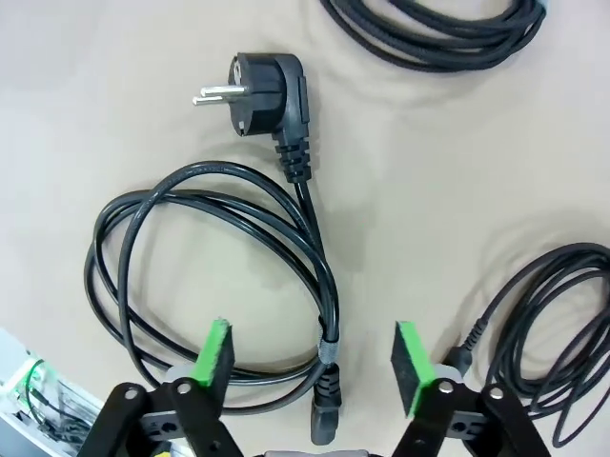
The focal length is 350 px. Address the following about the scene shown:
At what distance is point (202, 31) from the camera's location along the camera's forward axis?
149mm

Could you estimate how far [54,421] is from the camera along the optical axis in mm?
417

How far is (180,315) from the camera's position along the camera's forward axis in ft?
0.658

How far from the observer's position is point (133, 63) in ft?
0.511

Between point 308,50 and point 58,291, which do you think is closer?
point 308,50

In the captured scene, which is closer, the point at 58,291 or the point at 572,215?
the point at 572,215

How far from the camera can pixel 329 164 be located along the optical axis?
167 millimetres

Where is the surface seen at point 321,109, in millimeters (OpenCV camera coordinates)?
(7, -60, 159)

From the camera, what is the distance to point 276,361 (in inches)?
8.08

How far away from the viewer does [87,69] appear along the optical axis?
15.7cm

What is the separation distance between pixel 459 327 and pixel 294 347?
10.1 cm

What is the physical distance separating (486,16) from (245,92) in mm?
129

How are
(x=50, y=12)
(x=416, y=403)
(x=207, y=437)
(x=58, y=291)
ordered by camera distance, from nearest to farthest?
(x=207, y=437)
(x=416, y=403)
(x=50, y=12)
(x=58, y=291)

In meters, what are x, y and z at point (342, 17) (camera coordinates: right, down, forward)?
(0.017, -0.103, 0.142)

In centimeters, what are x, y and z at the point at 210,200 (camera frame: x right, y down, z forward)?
(-4.8, -1.7, 16.7)

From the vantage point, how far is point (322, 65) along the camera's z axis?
152 millimetres

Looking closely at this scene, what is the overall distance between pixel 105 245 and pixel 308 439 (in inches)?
7.75

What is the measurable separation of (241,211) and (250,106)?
0.059 meters

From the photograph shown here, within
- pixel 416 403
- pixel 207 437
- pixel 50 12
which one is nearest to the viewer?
pixel 207 437

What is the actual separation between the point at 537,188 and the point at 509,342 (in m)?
0.091

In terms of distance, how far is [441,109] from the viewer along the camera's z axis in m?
0.154

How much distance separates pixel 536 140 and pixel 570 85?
0.143 feet

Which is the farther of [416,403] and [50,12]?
[50,12]
